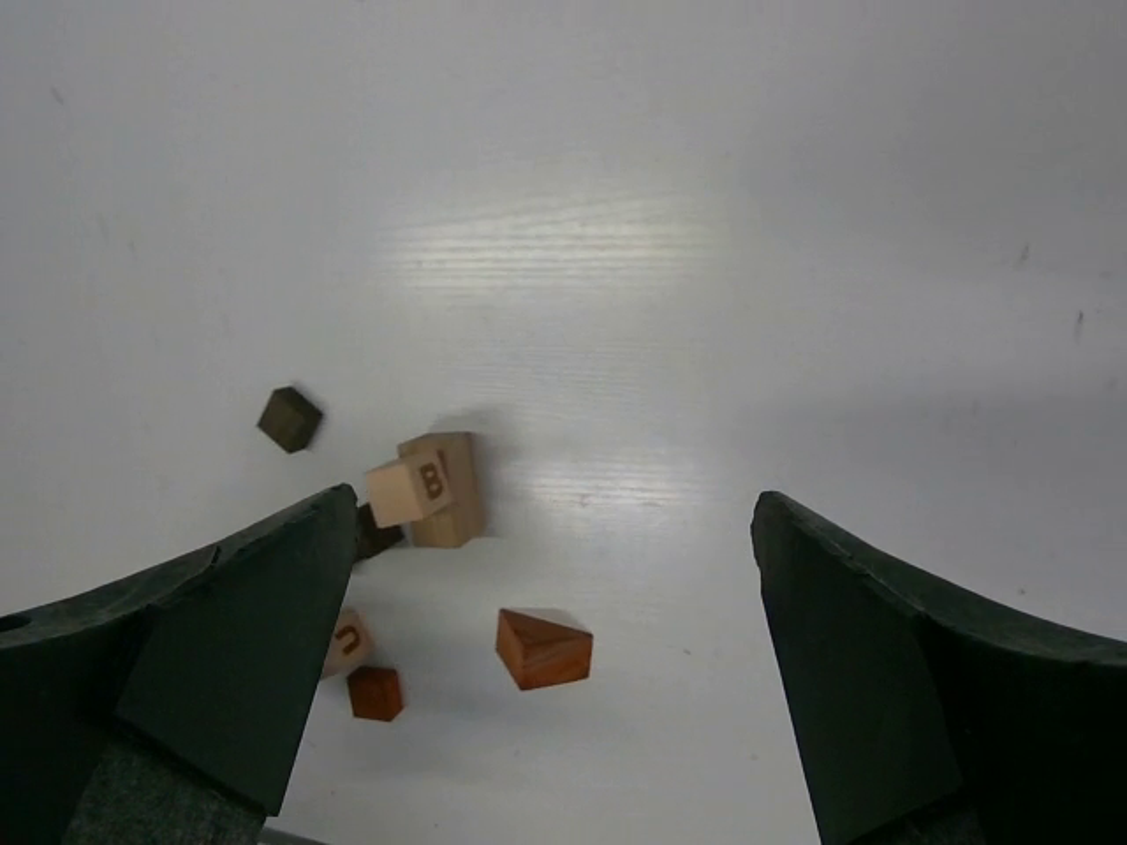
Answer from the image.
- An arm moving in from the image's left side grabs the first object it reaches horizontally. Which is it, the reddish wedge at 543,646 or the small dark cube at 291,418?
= the small dark cube
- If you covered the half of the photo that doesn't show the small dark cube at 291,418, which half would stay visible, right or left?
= left
